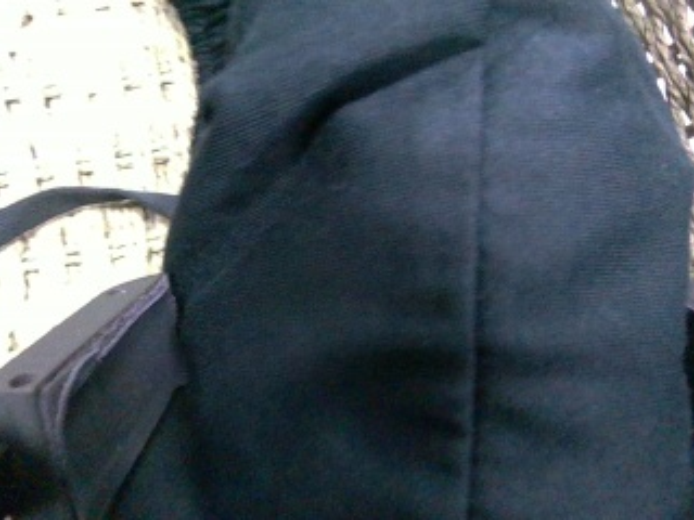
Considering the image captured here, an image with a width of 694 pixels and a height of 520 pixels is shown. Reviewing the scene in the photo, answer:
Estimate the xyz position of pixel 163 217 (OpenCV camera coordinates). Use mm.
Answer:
(-52, -12, 134)

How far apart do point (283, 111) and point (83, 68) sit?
4.22 inches

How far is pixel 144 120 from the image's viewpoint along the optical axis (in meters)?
0.138

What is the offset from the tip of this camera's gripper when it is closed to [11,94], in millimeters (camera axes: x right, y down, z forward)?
(-106, -54, 19)

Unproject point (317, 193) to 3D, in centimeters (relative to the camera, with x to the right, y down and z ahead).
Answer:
(-0.4, -0.9, 6.2)

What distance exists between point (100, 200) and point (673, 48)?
0.206m

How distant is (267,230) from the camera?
0.224ft

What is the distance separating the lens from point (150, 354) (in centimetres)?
7.9

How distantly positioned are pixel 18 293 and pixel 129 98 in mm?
62

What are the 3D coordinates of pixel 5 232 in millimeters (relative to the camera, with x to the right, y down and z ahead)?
(-91, -7, 126)

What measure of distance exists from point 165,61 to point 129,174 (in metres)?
0.036

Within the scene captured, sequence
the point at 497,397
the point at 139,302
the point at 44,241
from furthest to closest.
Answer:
1. the point at 44,241
2. the point at 139,302
3. the point at 497,397

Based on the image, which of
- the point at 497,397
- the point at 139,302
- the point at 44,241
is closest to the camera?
the point at 497,397

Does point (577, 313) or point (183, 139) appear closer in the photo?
point (577, 313)

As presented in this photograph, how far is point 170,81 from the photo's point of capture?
139 mm

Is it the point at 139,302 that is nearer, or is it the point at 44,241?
the point at 139,302

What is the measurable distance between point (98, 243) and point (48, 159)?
28 mm

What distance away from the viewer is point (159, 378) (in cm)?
8.2

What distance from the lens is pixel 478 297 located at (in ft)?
0.168

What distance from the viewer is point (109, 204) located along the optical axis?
13.2 centimetres

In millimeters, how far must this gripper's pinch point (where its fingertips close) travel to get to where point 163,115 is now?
86

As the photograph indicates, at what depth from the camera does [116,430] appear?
6.8 centimetres

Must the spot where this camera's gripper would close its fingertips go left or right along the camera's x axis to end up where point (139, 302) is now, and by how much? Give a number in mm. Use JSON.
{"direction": "left", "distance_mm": 46}

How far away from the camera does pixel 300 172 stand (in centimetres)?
6.4

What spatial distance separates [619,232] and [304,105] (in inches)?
1.69

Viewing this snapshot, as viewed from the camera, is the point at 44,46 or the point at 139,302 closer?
the point at 139,302

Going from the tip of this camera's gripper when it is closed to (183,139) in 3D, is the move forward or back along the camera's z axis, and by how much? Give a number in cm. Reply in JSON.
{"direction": "forward", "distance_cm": 2.5}
